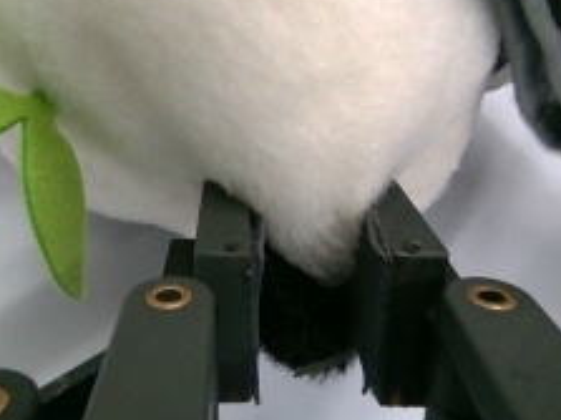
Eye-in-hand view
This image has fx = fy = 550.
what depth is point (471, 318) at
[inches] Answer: Approximately 2.7 inches.
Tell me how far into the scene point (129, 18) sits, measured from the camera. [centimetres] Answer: Roughly 7.7 centimetres.
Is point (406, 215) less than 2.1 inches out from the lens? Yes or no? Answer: no
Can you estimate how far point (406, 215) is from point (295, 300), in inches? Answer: ~0.9 inches
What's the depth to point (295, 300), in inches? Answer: Looks like 3.7 inches.
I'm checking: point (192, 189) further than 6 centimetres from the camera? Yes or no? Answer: yes
